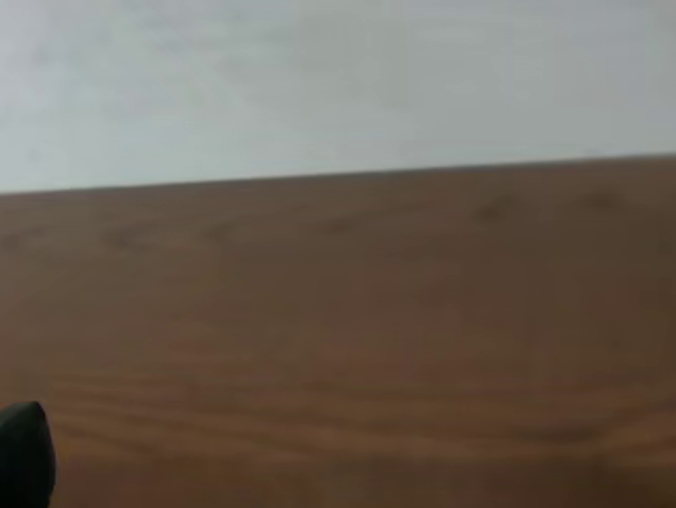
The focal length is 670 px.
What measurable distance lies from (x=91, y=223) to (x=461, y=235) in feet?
1.163

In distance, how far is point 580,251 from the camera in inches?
19.12

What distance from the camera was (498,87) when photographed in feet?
1.922

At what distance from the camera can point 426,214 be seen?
22.38 inches

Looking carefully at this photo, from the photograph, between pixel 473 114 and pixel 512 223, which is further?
pixel 473 114

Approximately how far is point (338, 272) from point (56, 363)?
206 mm

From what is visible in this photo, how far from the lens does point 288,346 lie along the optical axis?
44.8cm

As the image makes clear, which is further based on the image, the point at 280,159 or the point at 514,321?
the point at 280,159

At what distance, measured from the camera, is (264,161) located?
26.31 inches

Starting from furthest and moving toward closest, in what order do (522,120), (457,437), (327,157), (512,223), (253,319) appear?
(327,157), (522,120), (512,223), (253,319), (457,437)

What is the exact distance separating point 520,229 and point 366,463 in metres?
0.252

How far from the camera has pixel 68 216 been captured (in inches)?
26.42

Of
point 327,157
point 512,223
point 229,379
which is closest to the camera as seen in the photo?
point 229,379

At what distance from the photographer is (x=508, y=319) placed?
0.435m

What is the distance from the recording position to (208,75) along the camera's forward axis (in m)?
0.629

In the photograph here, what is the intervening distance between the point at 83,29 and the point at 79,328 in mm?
296

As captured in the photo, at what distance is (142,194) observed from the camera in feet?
2.259

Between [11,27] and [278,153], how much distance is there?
279mm

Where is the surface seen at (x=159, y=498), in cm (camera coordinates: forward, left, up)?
(35.8, 9.2, -12.6)

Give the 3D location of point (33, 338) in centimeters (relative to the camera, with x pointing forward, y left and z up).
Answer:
(50.2, 22.0, -6.0)

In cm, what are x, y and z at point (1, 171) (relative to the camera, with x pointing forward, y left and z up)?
(73.4, 36.3, 9.0)

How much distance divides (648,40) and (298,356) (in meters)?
0.394
